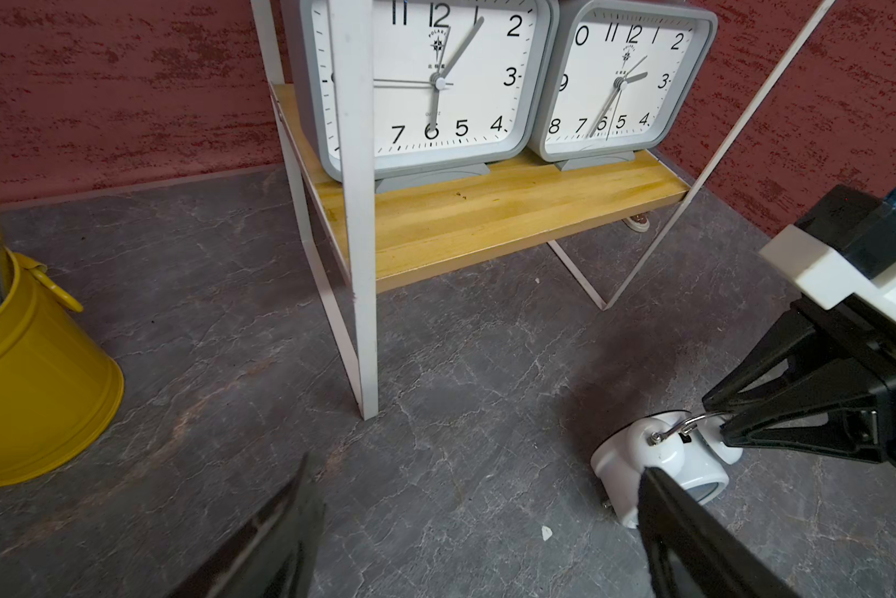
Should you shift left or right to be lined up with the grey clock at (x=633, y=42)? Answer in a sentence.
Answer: With respect to the fingers, the grey clock at (x=633, y=42) is located on the right.
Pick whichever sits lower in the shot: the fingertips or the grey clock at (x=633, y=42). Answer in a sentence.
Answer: The fingertips are lower in the shot.
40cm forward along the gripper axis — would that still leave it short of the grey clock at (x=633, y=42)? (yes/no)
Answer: No.
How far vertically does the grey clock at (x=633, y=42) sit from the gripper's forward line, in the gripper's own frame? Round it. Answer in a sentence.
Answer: To line the gripper up with the grey clock at (x=633, y=42) in its own frame, it must move 11cm up.
